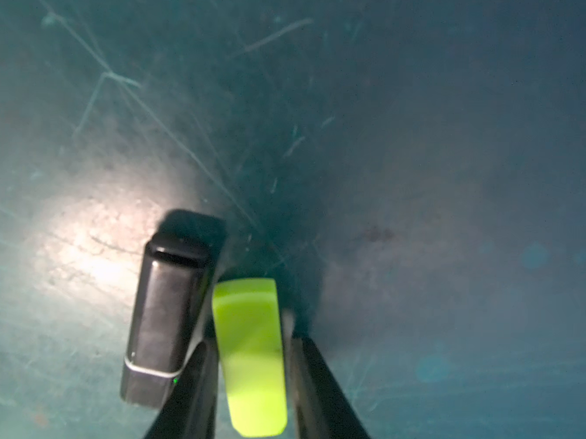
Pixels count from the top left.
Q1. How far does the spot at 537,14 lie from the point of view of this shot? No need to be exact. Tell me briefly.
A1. Maybe 71 millimeters.

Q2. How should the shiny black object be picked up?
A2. grip it gently by its long sides

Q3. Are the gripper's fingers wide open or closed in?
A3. mostly closed in

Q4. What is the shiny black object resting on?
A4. It is resting on a dark, scratched surface.

